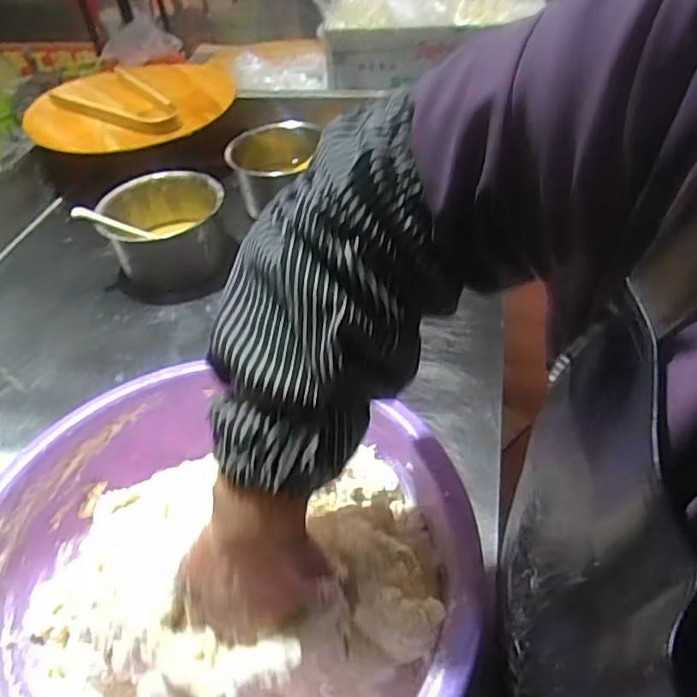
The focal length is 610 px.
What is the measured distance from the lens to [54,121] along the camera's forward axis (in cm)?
101.5

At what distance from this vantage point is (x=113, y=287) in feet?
2.86

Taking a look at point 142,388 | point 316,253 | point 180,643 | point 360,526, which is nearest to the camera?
point 316,253

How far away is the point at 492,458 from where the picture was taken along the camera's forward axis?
23.99 inches

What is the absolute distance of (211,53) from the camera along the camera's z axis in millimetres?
1625

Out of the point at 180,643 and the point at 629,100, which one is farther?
the point at 180,643

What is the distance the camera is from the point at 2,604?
0.45 metres

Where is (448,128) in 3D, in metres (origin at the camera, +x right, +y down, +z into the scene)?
(0.046, -0.101, 0.279)

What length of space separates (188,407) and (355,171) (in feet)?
1.11

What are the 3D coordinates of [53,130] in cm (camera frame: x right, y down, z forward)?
(-48.4, -35.8, 100.3)

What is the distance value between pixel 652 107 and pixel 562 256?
75mm

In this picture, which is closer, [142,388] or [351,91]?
[142,388]

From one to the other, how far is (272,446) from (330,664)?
0.500 ft

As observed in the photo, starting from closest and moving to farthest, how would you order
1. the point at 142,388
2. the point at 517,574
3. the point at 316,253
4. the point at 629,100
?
the point at 629,100 → the point at 316,253 → the point at 517,574 → the point at 142,388

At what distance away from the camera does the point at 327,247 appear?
0.30 m

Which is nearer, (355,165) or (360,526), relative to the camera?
(355,165)

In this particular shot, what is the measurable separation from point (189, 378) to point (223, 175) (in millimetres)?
591

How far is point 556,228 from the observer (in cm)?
27.1

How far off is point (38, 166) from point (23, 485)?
0.69 m

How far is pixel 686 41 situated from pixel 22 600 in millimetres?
537

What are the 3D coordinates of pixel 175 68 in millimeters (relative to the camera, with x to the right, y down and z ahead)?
(-334, -538, 1176)

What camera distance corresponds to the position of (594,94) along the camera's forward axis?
22.6 centimetres

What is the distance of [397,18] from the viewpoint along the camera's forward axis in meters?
1.06
